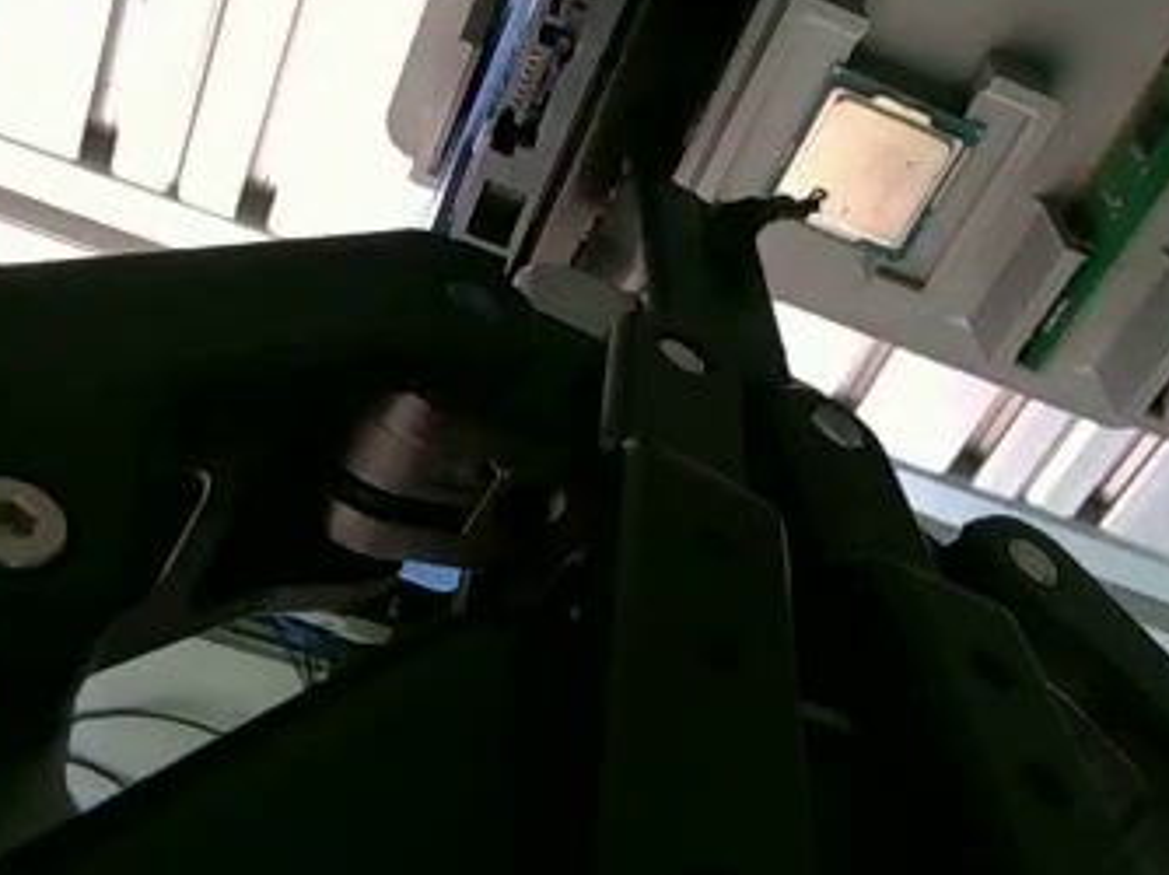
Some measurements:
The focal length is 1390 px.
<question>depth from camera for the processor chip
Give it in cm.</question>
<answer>around 30.5 cm</answer>
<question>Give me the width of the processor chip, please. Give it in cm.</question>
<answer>around 3.2 cm</answer>
